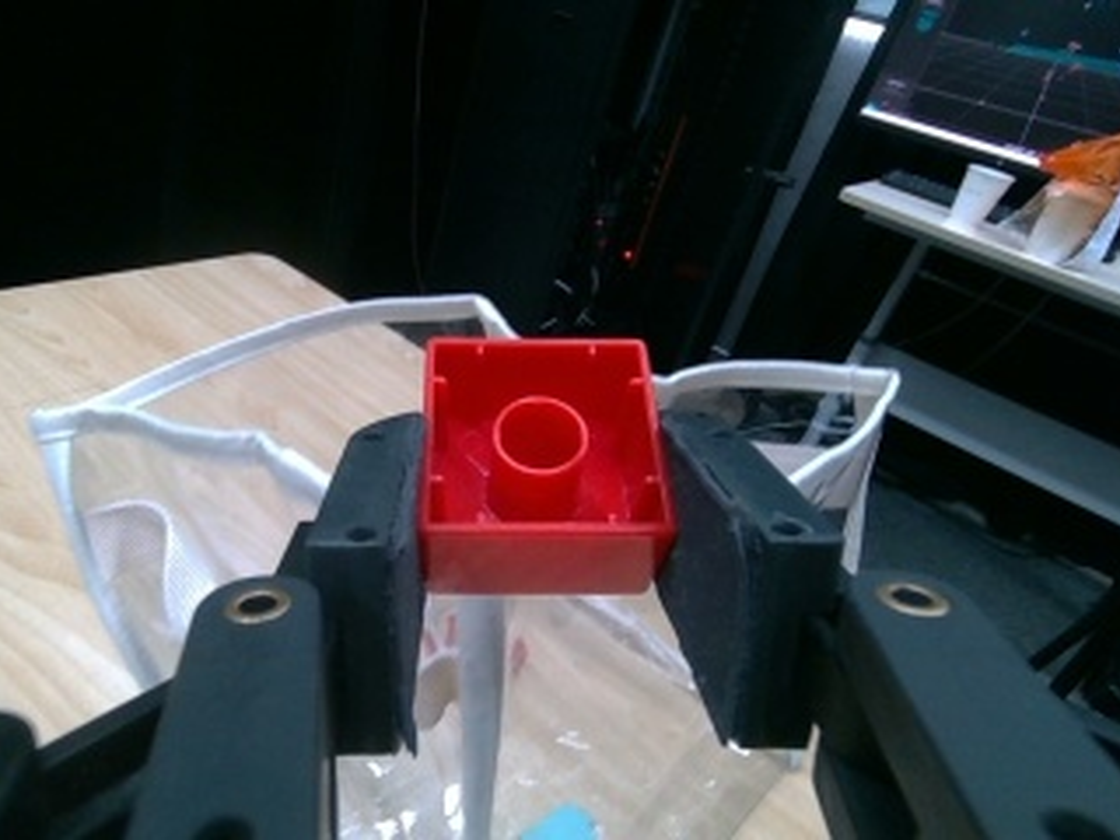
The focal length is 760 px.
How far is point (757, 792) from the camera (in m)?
0.358
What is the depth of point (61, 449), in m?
0.247
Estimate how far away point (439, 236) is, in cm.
172.2
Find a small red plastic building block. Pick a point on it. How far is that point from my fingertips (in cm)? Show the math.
Where the fingertips would meet: pixel (538, 465), depth ≈ 11.2 cm
Small red plastic building block: pixel (544, 495), depth ≈ 9.5 cm
Forward = object depth - fingertip depth = 9.5 - 11.2 = -1.7 cm
Right of the fingertips ≈ -0.1 cm
Down from the fingertips ≈ 0.3 cm
Total distance = √(forward² + right² + down²) = √((-1.7)² + (-0.1)² + 0.3²) = 1.7 cm
